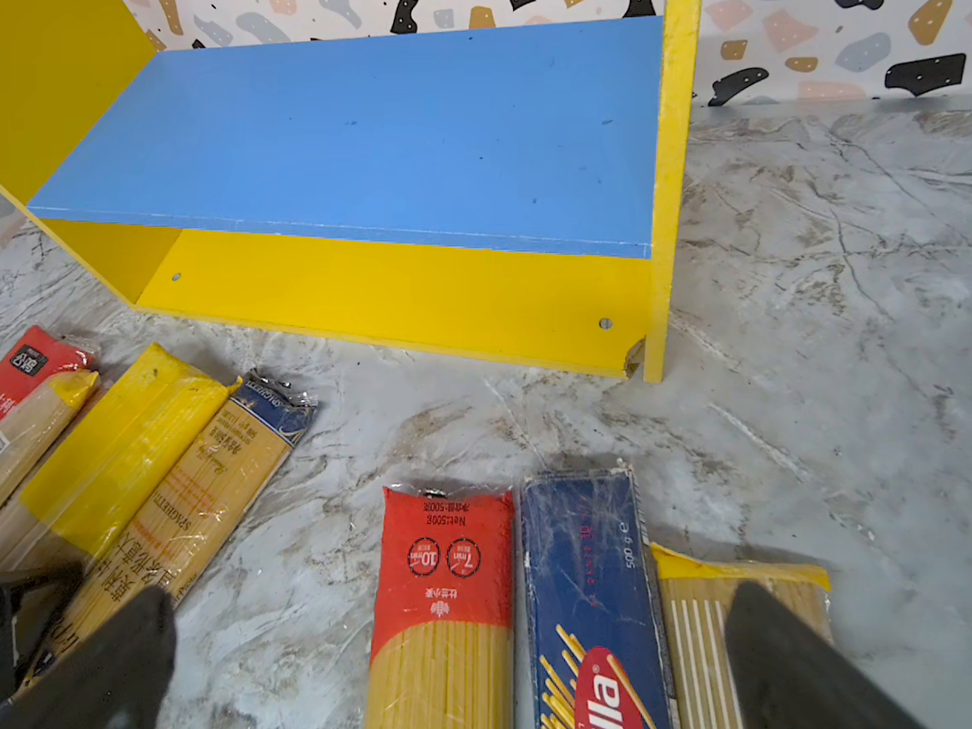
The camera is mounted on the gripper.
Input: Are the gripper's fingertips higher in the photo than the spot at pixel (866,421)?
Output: No.
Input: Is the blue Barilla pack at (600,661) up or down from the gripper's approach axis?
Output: Down.
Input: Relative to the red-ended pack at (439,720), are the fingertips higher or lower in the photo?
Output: Higher.
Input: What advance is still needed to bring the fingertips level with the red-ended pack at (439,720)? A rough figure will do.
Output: About 11cm.
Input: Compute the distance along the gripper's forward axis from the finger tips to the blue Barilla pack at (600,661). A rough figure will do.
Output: About 11cm.
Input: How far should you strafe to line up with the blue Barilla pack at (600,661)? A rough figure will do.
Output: 8cm right.
